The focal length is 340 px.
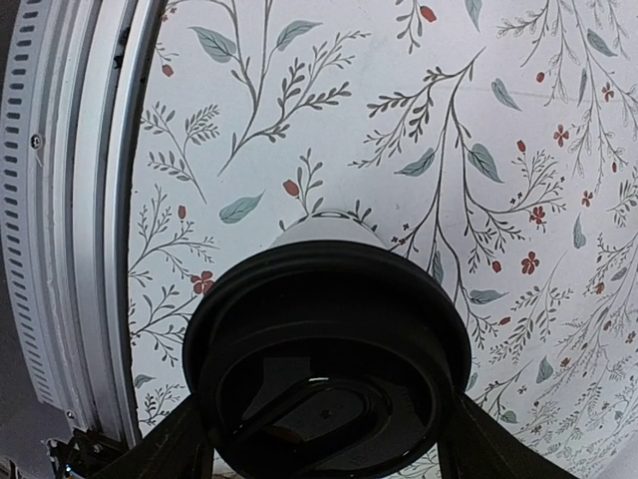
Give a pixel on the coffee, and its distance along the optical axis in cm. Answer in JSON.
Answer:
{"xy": [324, 369], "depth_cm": 8.4}

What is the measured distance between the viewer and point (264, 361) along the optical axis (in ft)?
0.275

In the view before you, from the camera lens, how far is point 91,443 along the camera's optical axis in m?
0.275

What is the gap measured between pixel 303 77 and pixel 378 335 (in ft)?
0.494

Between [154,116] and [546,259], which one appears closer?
[154,116]

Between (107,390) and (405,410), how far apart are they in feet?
0.943

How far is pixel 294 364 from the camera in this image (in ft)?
0.276

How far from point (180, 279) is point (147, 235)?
38 mm

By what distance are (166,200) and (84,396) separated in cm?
23.2

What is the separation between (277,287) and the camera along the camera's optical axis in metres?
0.085

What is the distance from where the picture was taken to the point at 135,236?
203mm

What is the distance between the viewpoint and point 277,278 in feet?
0.284

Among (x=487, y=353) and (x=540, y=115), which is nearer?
(x=540, y=115)

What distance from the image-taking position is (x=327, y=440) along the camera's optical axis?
3.72 inches

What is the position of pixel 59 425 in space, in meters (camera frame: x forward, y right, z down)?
(0.271, -0.304, 0.219)

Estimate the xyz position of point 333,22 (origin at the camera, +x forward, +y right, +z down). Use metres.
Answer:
(0.164, 0.007, -0.120)

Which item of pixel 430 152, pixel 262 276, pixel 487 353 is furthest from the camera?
pixel 487 353

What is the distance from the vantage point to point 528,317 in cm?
22.8
